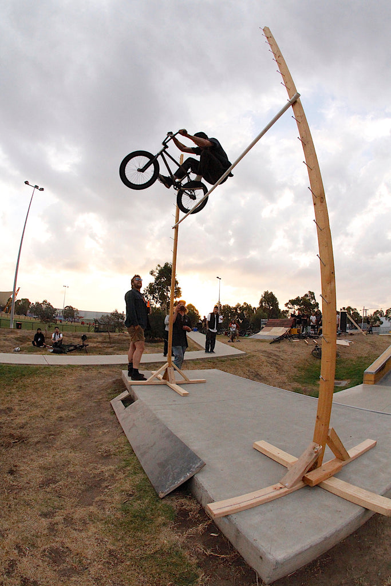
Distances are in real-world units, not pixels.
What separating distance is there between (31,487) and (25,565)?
1080mm

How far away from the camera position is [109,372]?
301 inches

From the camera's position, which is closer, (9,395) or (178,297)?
(9,395)

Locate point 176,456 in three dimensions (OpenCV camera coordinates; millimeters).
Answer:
(-183, 1545, 2881)

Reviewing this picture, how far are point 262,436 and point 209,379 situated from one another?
3.31m

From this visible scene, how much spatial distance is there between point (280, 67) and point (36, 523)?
15.2 ft

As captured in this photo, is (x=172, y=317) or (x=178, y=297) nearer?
(x=172, y=317)

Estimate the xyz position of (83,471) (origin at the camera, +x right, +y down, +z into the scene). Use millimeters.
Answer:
(-1145, 1826, 3121)

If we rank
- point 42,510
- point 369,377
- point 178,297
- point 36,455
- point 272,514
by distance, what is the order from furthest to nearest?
point 178,297
point 369,377
point 36,455
point 42,510
point 272,514

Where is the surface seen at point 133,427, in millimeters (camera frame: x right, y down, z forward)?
(-785, 1713, 3885)

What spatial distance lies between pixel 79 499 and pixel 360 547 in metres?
2.18

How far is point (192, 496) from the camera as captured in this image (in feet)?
8.46

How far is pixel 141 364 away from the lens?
877 centimetres

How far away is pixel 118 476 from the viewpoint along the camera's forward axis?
2.97 meters

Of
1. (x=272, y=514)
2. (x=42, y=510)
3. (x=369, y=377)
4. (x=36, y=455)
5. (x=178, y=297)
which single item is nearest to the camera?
(x=272, y=514)

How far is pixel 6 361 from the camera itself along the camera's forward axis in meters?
7.53

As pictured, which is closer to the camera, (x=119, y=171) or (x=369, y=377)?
(x=119, y=171)

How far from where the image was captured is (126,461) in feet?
10.7

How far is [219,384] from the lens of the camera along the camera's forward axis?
6.18 m

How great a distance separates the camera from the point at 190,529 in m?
2.19

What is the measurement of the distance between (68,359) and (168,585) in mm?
7719

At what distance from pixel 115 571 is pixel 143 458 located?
133 centimetres

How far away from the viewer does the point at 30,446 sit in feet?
12.2
